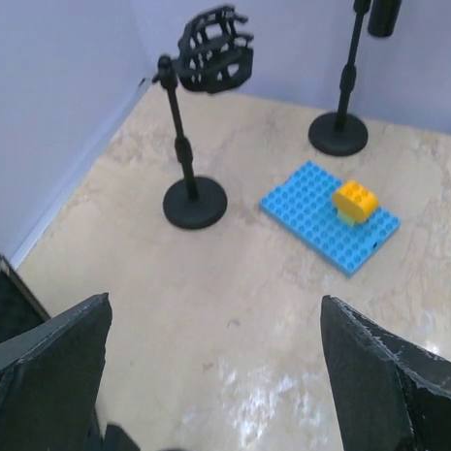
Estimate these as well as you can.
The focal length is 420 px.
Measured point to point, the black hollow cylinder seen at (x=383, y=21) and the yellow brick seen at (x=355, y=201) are 0.241 metres apart.
